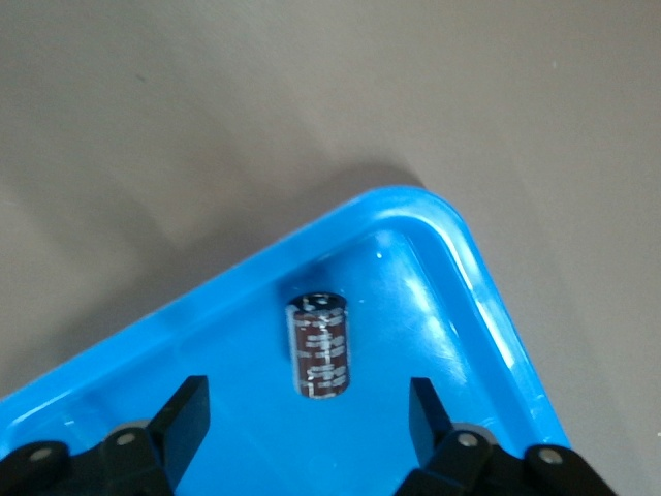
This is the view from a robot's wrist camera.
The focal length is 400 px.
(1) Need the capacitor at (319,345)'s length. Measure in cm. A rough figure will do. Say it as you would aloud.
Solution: five centimetres
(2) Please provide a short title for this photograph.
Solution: Gripper Above a Small Cylindrical Component
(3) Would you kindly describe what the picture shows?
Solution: A small dark cylindrical component with pale markings rests in a blue plastic tray on a plain greyish surface, with two black gripper fingers at the lower edge of the view.
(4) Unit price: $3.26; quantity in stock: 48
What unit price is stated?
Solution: $3.26
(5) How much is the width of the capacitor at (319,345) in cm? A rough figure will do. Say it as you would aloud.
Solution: three centimetres
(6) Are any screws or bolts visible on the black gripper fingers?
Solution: Yes, several are visible.
